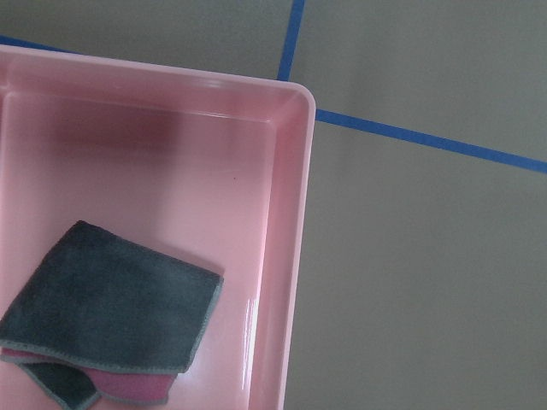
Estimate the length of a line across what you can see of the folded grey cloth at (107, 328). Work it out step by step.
Real size ≈ 14.8 cm
Endpoints: (19, 293), (191, 361)
Size in pixels = √((191 − 19)² + (361 − 293)²) = 185 px
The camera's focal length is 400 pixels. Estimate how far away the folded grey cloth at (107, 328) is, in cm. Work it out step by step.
Depth = focal length × real size ÷ size in pixels = 400 × 14.8 ÷ 185 = 32.0 cm
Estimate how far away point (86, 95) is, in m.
0.31
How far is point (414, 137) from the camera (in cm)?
35.8
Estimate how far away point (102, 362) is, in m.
0.32
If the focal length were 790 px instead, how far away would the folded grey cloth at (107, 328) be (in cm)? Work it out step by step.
Depth = focal length × real size ÷ size in pixels = 790 × 14.8 ÷ 185 = 63.2 cm
